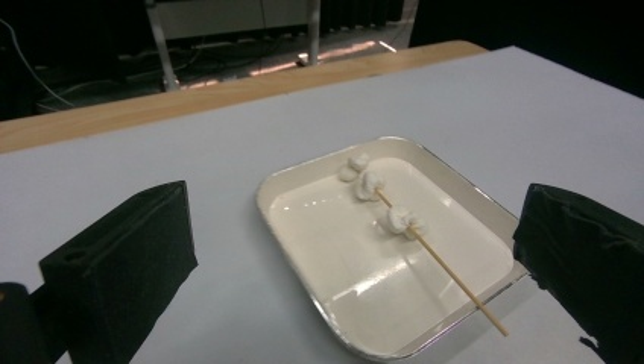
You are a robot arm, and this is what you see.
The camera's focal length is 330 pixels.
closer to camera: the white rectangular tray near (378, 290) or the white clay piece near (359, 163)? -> white rectangular tray
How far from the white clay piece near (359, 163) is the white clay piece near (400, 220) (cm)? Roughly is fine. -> 7
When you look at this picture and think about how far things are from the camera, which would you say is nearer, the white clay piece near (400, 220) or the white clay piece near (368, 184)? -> white clay piece near (400, 220)
